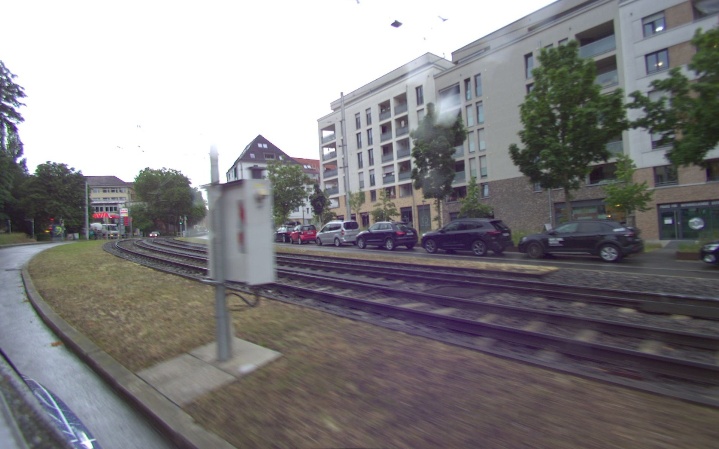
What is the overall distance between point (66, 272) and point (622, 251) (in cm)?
1823

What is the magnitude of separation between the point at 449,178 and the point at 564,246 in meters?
8.84

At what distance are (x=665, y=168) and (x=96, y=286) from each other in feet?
119

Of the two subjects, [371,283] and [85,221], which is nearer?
[371,283]

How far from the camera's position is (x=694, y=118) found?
40.8ft

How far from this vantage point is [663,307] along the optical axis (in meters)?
5.55

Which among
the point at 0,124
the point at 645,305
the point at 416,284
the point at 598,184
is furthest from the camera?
the point at 598,184

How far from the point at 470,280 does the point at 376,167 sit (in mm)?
44003

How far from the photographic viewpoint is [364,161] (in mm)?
54402

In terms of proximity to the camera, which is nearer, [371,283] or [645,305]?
[645,305]

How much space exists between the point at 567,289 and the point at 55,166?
8323cm

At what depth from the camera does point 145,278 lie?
9.45 metres

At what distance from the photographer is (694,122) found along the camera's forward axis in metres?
13.2

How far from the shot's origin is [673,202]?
92.0 ft

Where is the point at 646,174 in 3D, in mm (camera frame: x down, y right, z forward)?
(-3699, 22925, 29235)

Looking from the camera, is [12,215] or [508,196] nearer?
[508,196]

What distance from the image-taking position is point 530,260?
15.3 m

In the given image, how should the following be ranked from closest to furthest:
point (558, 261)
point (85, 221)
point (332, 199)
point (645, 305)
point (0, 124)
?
point (645, 305), point (558, 261), point (0, 124), point (332, 199), point (85, 221)

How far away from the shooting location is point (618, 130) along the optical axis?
15.2 metres

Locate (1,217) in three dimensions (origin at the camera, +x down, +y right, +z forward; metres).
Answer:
(-0.91, -55.37, 58.72)

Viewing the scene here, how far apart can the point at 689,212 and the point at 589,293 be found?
28.2 metres

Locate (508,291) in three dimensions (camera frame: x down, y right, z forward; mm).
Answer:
(1308, 3043, 7338)

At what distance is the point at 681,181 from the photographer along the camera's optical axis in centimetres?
2769
